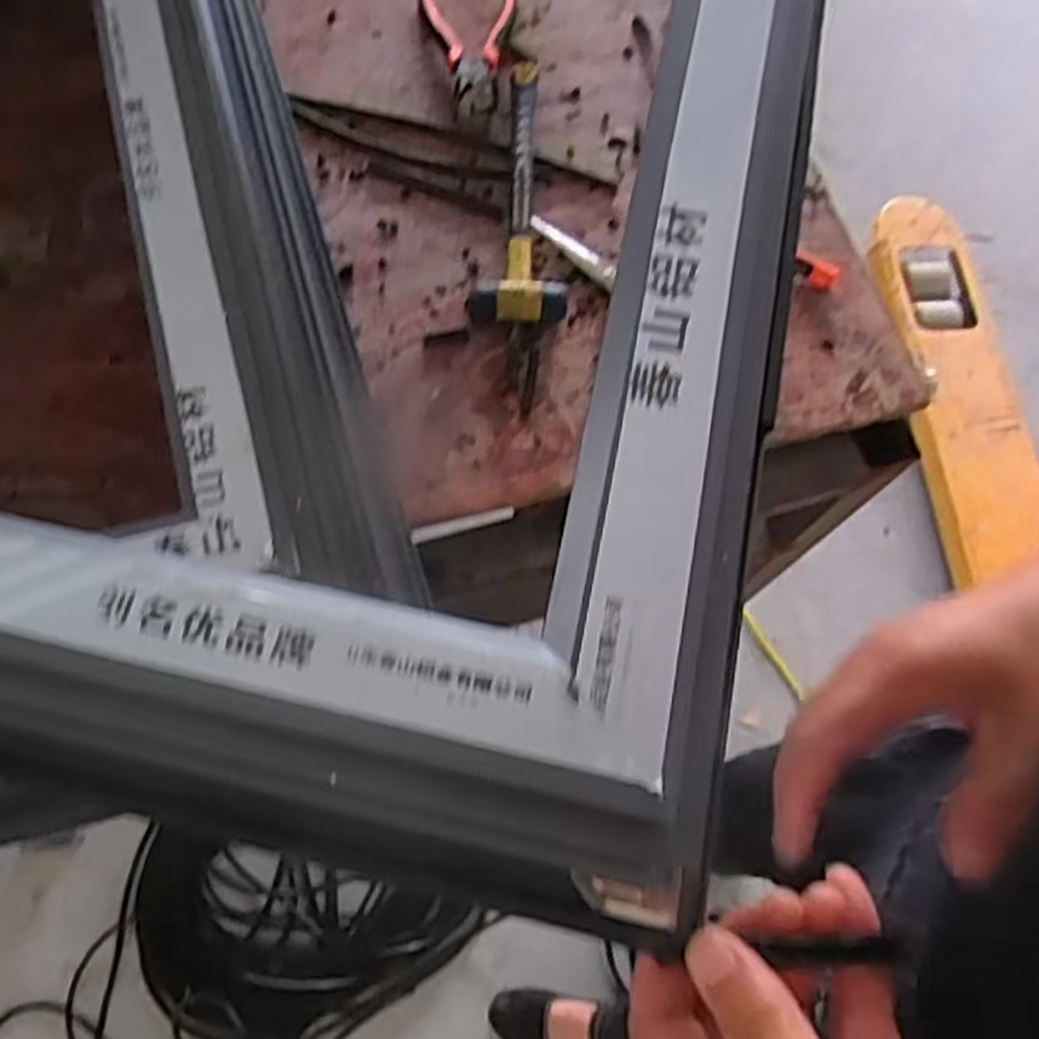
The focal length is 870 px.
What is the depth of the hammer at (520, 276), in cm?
75.1
